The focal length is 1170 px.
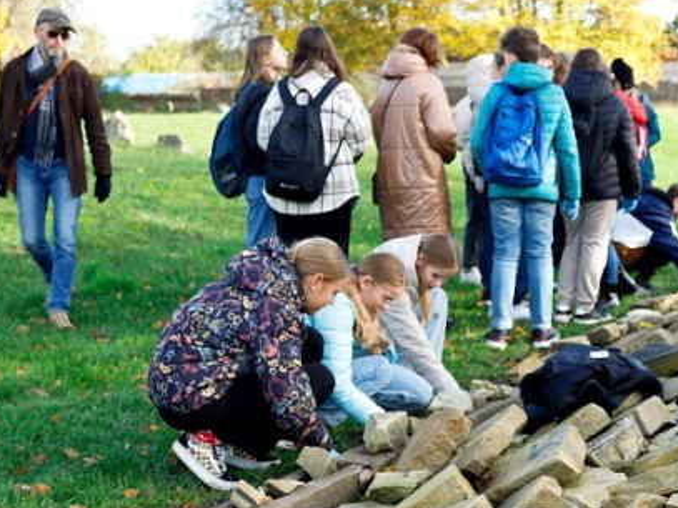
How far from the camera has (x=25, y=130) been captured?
319 inches

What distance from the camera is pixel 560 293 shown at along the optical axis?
821 cm

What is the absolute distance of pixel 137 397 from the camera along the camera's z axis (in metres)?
6.34

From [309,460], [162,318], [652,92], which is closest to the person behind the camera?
[309,460]

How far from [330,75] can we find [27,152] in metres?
2.42

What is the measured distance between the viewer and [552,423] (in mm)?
5147

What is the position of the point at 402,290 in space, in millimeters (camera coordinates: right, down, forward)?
(293, 169, 5410)

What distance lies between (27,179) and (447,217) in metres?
2.92

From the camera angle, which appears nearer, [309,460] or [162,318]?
[309,460]

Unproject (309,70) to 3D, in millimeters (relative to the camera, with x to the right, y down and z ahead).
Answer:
(-175, -1076, 6916)

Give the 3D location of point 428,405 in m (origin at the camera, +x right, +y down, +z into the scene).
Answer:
(0.44, 0.75, 5.77)

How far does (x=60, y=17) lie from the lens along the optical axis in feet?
26.4

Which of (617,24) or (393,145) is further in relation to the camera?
(617,24)

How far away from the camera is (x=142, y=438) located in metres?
5.62

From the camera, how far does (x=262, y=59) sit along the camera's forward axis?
7.61m

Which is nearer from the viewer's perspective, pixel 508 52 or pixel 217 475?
pixel 217 475

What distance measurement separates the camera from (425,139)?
7407mm

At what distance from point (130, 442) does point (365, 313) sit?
128 cm

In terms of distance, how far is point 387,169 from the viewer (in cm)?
746

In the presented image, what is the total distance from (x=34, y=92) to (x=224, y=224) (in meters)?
5.79

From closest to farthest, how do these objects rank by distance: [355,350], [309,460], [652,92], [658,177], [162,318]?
[309,460] → [355,350] → [162,318] → [658,177] → [652,92]

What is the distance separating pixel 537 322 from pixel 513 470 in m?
2.92

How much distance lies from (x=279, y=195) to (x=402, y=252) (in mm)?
1186
